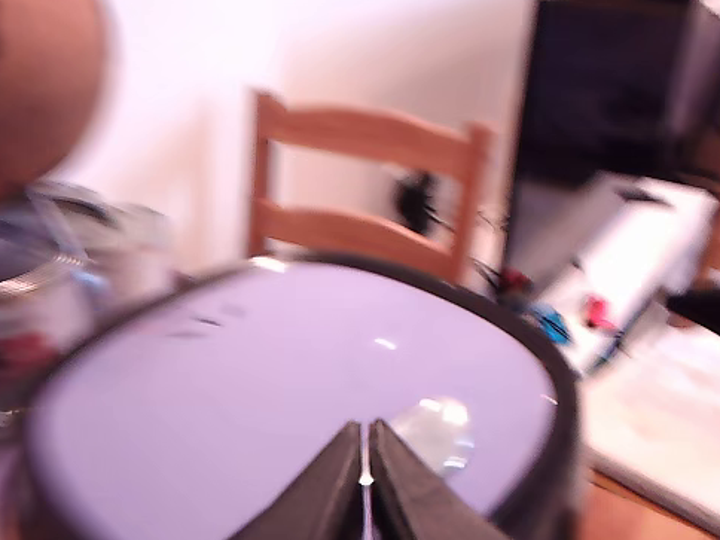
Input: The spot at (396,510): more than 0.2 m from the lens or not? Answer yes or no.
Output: No
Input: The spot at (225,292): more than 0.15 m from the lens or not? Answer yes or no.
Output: Yes
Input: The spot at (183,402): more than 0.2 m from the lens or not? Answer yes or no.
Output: Yes
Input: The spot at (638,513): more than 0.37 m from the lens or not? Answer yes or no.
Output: Yes
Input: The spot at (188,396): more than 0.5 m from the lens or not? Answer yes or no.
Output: No
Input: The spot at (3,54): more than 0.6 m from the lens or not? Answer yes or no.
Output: No
